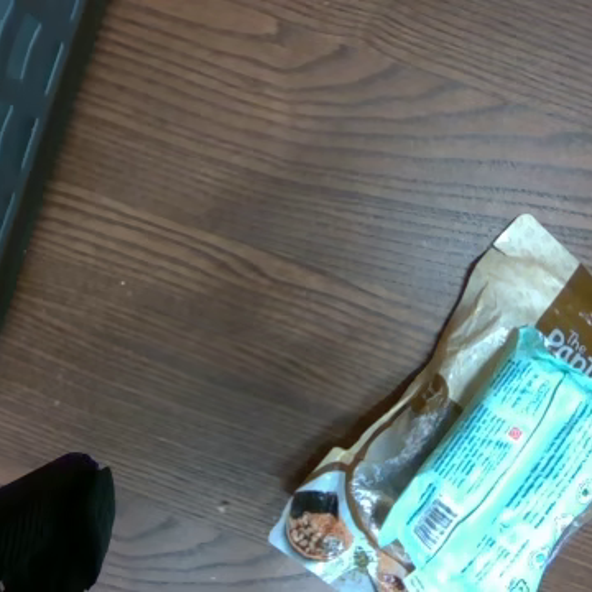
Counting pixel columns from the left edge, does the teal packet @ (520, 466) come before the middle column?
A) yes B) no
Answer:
B
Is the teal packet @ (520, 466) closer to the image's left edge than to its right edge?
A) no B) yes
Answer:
A
